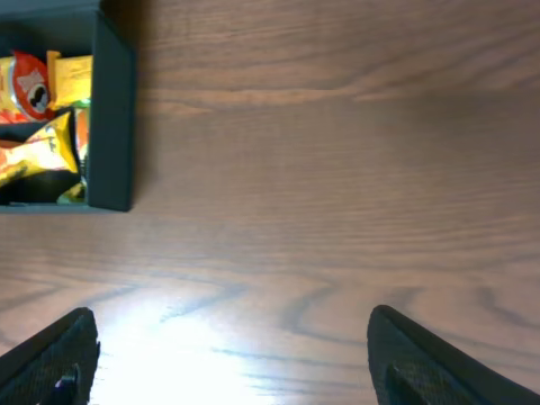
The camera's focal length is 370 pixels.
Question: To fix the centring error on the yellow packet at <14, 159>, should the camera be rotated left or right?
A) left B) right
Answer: A)

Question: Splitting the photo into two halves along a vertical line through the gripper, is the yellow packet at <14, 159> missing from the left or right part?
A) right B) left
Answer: A)

